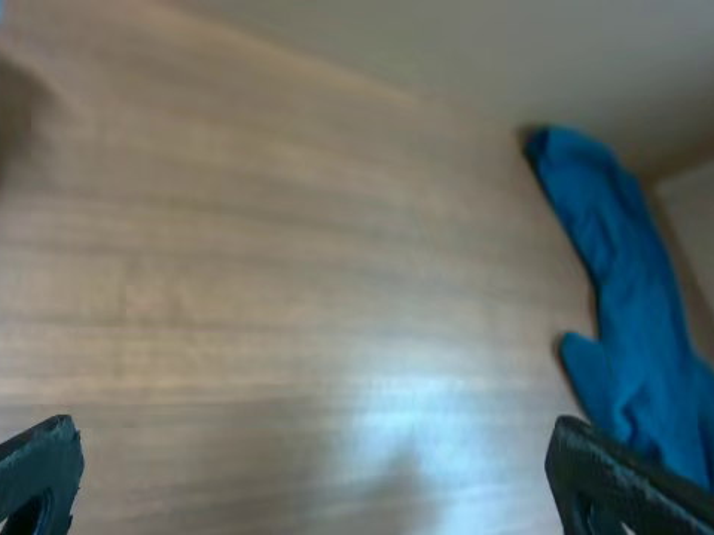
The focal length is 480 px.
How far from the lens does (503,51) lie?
0.596m

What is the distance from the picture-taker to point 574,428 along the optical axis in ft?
0.294

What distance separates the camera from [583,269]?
0.690 meters

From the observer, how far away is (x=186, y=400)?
1.040 feet

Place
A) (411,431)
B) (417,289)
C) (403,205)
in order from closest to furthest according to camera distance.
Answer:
(411,431) < (417,289) < (403,205)

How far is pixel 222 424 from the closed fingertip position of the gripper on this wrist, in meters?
0.255

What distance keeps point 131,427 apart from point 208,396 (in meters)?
0.054

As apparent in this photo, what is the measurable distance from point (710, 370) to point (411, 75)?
58.4 cm

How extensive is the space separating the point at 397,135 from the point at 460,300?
0.690 ft

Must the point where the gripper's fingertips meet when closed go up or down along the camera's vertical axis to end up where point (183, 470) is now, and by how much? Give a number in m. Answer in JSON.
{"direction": "down", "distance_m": 0.095}

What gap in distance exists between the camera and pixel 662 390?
1.998 feet

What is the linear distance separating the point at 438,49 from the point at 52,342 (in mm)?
509

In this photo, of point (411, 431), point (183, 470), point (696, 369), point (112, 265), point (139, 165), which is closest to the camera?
point (183, 470)

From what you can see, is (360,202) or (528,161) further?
(528,161)

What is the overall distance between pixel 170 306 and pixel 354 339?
158mm

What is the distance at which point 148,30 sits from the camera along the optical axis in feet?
1.416

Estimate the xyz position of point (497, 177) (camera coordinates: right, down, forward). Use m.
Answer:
(0.187, -0.121, 0.666)

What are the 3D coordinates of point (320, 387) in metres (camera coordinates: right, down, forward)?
(-0.029, 0.094, 0.379)

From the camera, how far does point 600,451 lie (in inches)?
3.22

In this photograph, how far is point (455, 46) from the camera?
578 mm

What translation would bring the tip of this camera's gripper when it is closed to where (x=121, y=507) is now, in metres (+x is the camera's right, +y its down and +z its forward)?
(-0.130, 0.107, 0.176)

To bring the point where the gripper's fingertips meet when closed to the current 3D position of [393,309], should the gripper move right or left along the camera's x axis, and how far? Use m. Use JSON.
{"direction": "right", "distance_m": 0.042}

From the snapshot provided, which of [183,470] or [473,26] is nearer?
[183,470]

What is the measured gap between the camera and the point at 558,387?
1.795ft

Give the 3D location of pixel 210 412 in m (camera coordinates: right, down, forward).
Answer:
(-0.101, 0.099, 0.323)

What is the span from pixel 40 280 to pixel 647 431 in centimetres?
61.6

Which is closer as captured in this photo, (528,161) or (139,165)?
(139,165)
